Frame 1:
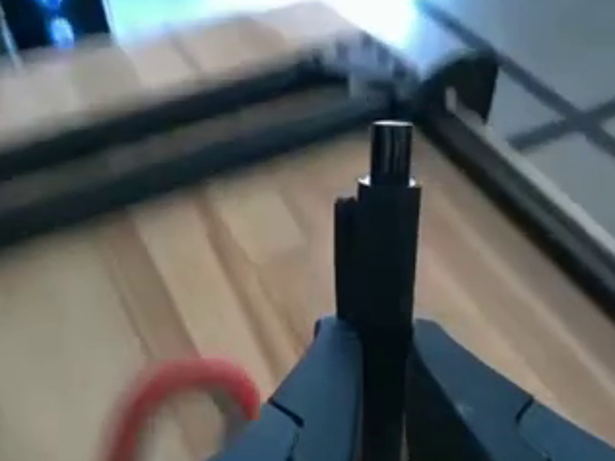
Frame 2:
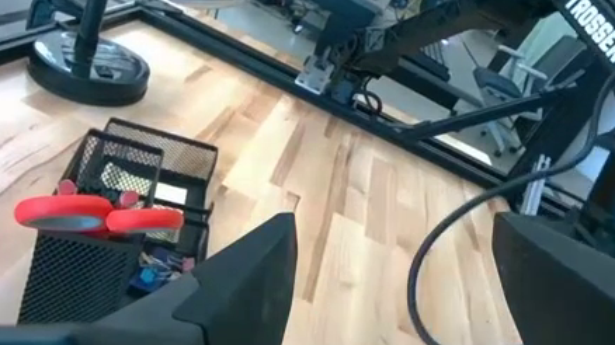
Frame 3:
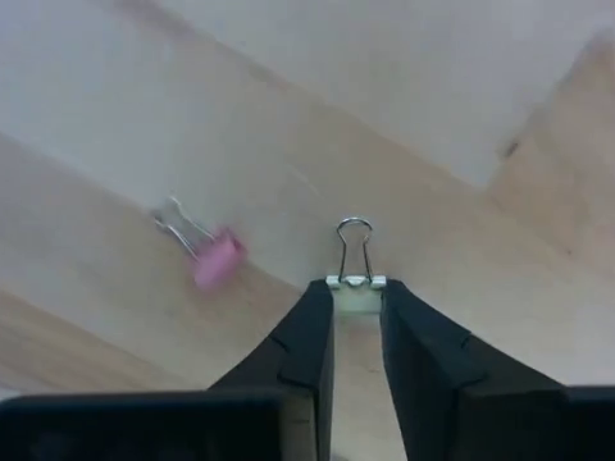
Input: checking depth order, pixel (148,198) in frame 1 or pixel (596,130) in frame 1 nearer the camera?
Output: pixel (148,198) in frame 1
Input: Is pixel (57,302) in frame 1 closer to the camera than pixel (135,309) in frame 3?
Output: No
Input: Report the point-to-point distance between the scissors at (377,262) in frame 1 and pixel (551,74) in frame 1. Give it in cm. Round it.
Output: 227
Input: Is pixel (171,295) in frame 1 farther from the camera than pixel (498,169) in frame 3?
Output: Yes
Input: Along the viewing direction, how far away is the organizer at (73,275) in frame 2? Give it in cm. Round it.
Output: 28
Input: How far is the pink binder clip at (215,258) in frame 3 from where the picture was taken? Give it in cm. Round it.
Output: 12
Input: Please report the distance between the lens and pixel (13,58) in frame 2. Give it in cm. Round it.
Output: 52
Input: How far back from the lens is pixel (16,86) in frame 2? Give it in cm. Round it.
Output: 49
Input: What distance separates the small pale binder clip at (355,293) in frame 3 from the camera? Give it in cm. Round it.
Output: 11
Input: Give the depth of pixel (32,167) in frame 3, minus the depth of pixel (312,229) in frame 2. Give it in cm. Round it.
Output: -39
